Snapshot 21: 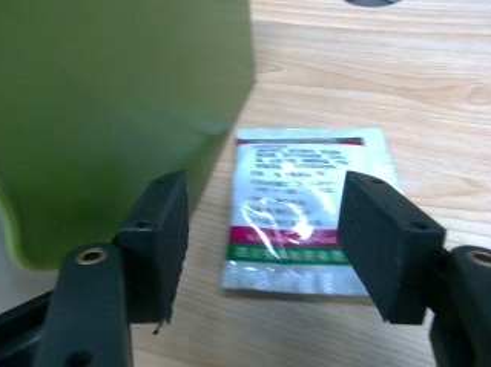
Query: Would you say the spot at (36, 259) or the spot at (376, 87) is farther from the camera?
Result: The spot at (376, 87)
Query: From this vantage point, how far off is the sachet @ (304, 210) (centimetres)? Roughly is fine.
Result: About 14 centimeters
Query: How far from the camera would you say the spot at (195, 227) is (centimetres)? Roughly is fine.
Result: About 14 centimeters
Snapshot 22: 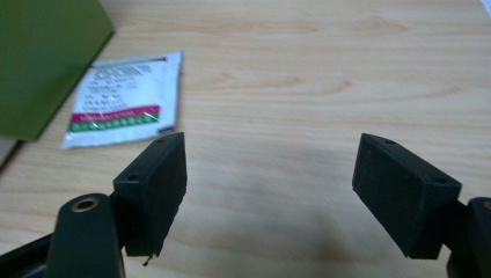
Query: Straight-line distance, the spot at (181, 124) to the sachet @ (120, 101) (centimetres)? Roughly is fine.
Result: About 4 centimeters
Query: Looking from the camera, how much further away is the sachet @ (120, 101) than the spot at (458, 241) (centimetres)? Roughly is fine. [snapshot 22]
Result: About 10 centimeters
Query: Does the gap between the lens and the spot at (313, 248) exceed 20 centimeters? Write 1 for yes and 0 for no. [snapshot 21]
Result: 0
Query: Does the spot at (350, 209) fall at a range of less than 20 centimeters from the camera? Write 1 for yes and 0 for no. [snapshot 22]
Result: 1
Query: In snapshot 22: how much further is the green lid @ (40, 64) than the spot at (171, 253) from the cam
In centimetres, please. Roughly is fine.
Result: About 4 centimeters
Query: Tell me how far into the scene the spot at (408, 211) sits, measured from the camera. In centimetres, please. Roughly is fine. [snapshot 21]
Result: About 7 centimeters
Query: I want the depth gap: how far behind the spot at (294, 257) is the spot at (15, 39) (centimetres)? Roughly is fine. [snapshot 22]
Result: About 3 centimeters
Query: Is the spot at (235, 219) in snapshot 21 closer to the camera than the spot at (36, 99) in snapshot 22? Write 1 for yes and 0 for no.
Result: 1
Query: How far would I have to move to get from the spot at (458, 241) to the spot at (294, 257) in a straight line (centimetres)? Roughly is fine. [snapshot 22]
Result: About 7 centimeters
